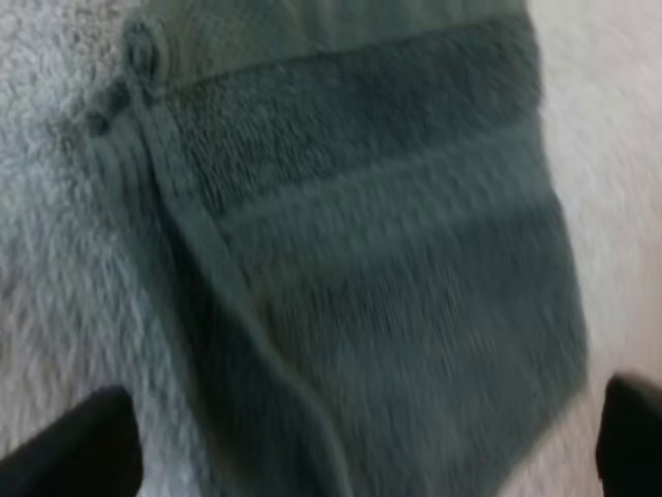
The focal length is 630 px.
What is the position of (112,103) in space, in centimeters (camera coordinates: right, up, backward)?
(-5.4, 3.7, -14.8)

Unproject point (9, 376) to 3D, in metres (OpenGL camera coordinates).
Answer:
(-0.068, -0.024, -0.130)

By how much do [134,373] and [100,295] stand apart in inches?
0.77

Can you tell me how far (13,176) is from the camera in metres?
0.134

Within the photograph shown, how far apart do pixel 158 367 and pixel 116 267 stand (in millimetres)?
25

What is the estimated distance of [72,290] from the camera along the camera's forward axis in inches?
5.48

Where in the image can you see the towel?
(372, 260)

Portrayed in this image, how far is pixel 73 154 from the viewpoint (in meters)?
0.142

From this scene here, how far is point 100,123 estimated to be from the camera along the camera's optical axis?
14.6 centimetres

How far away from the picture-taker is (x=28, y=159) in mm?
136

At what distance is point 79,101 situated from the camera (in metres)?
0.144

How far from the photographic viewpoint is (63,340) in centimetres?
13.7

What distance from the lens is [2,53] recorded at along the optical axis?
0.135 m

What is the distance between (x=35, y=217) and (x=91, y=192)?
0.013m
